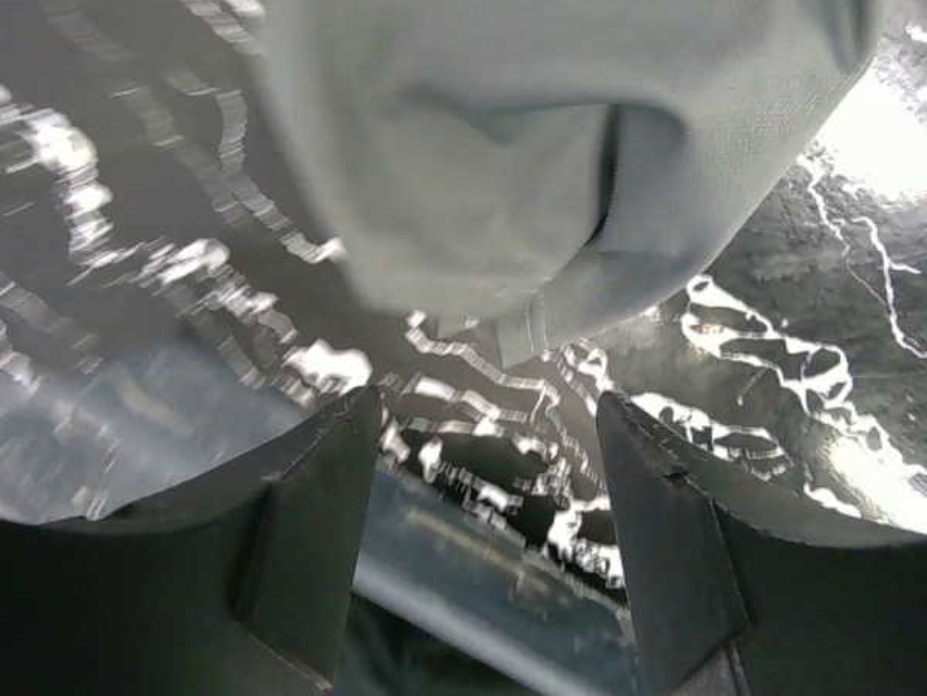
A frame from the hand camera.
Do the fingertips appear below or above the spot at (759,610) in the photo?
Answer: above
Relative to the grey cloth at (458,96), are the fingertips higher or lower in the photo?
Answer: lower
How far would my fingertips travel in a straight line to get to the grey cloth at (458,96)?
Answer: 11.6cm
